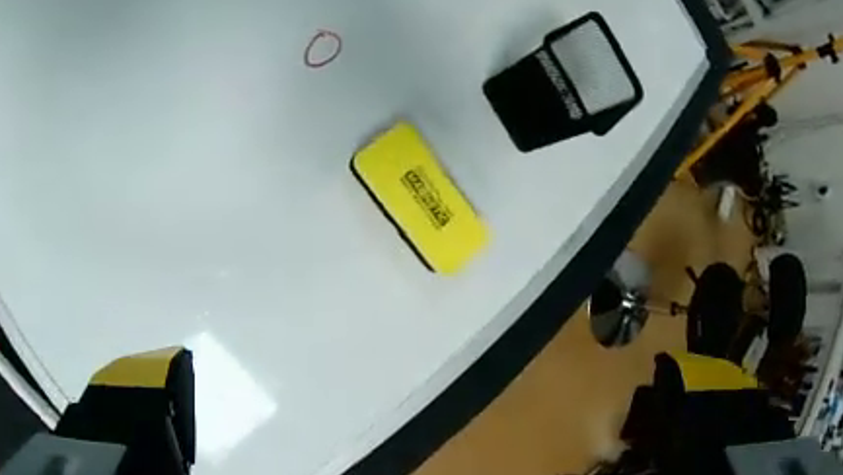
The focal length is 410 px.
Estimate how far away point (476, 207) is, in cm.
33.2
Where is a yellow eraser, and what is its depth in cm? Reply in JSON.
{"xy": [396, 166], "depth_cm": 28.3}
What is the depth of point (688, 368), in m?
0.07
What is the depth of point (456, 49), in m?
0.34
